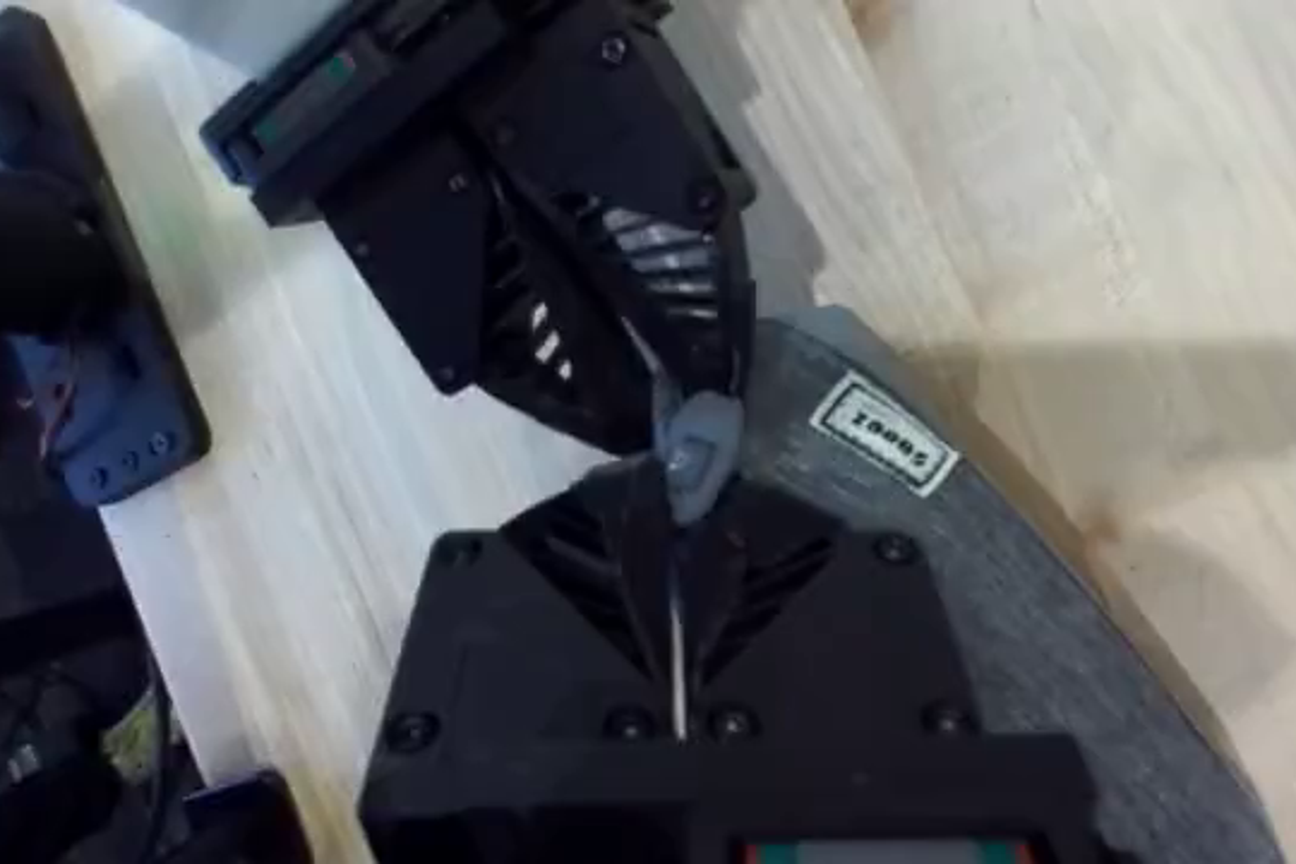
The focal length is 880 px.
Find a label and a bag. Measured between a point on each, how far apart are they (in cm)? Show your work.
Label: pixel (886, 433), depth ~ 23.0 cm
Bag: pixel (1021, 577), depth ~ 21.7 cm
Difference across the image ~ 4.6 cm
Depth difference = 23.0 - 21.7 = 1.3 cm
Total distance = sqrt(difference across the image**2 + depth difference**2) = sqrt(4.6**2 + 1.3**2) = 4.8 cm
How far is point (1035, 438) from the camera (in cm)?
26.4
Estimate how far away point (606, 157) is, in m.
0.187
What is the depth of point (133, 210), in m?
0.359
